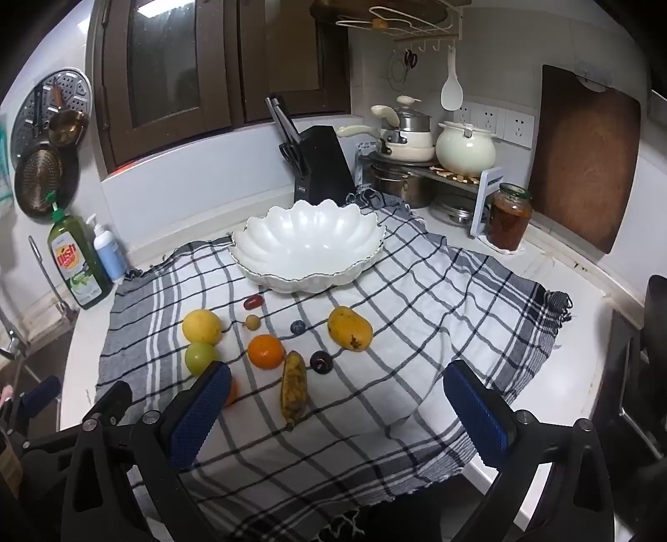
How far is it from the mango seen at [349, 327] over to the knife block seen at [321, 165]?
about 17.7 in

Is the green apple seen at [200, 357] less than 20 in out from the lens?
yep

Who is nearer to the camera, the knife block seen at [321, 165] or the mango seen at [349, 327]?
the mango

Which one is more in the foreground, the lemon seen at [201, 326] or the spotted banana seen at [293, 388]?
the spotted banana

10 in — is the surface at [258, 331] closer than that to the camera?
nope

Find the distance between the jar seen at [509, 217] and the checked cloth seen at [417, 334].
about 14.3 in

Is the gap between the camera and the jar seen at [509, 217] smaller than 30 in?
yep

